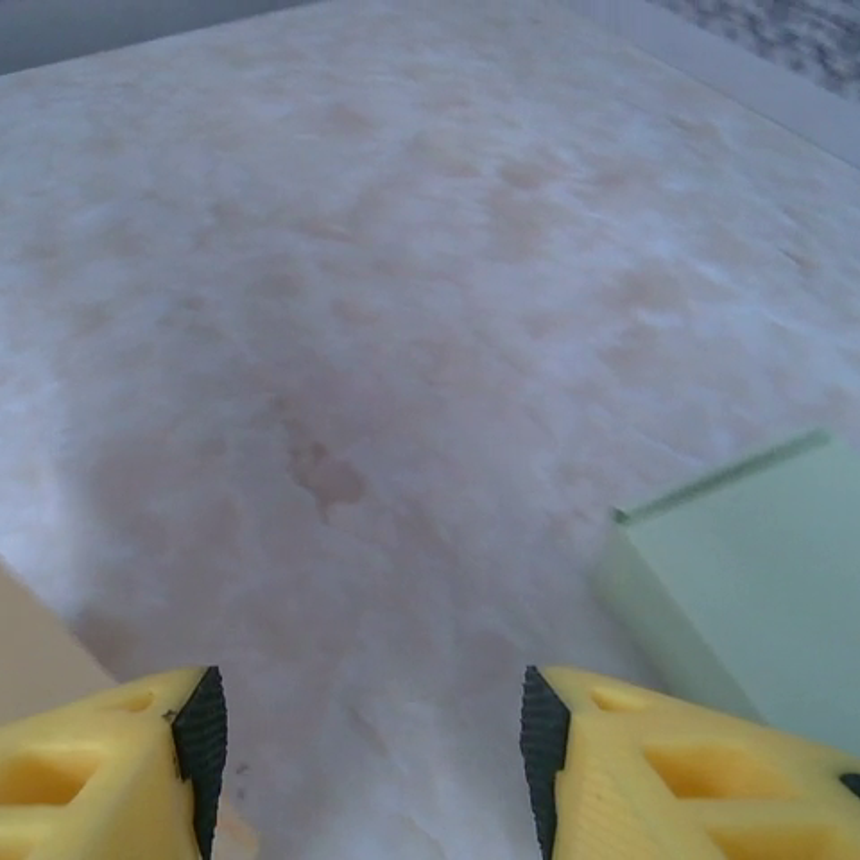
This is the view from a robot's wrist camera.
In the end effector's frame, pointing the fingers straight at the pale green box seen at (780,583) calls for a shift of 14.0 centimetres to the right and 7.8 centimetres down.
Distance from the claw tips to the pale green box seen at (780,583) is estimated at 20.4 centimetres.
